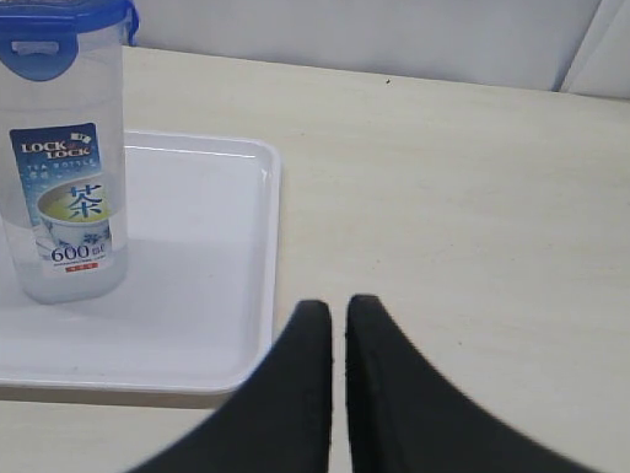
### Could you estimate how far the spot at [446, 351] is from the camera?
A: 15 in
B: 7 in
A

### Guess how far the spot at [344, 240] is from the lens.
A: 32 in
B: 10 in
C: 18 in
C

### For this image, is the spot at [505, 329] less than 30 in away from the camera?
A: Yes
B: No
A

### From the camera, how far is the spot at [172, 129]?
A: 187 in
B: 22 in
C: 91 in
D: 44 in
B

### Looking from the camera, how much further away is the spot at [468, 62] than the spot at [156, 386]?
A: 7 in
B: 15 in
B

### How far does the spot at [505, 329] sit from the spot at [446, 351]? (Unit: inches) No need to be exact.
2 in

